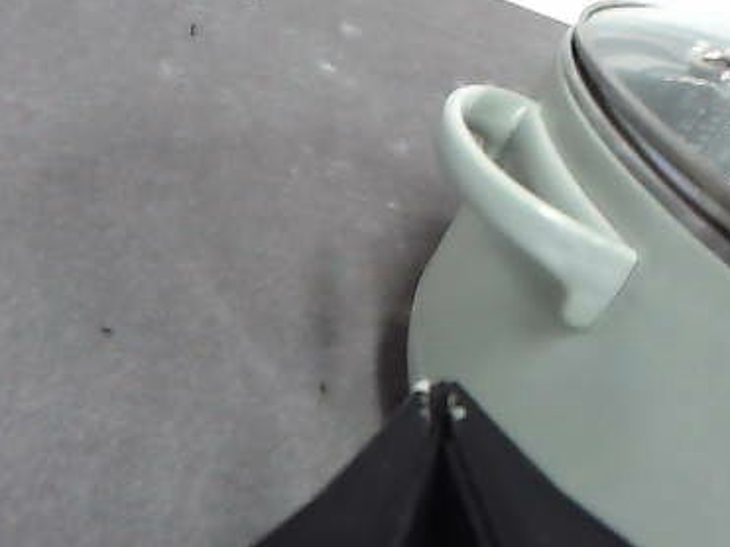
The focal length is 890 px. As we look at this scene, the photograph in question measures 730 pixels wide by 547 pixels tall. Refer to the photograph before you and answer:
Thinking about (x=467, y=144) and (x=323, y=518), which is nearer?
(x=323, y=518)

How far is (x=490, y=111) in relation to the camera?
0.244 meters

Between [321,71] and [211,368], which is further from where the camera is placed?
[321,71]

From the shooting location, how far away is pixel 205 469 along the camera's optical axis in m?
0.268

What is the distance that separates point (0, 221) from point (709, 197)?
0.237m

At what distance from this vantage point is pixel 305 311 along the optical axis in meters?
0.338

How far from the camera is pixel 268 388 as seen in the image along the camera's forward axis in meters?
0.301

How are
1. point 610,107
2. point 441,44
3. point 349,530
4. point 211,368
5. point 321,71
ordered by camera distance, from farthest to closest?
point 441,44 → point 321,71 → point 211,368 → point 610,107 → point 349,530

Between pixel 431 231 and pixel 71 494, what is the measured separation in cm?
21.5

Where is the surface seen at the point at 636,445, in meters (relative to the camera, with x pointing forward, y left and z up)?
(0.204, -0.062, -0.040)

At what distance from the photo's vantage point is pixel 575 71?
0.776 ft

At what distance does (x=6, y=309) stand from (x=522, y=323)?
0.161m

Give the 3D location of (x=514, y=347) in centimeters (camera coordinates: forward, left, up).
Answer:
(23.2, -3.9, -1.9)

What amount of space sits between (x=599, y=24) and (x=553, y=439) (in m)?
0.132

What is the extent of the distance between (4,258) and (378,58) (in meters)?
0.307

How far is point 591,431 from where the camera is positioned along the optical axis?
0.212 metres

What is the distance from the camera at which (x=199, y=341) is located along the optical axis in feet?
1.006

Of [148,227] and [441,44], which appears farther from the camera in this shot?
[441,44]

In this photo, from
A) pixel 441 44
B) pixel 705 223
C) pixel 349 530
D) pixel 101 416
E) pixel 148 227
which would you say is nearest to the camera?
pixel 349 530

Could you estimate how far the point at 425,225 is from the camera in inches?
16.40

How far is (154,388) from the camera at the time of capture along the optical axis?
0.933 ft

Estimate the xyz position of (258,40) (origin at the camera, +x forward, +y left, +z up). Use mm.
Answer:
(509, 60, 133)

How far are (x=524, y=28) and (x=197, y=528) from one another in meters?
0.557
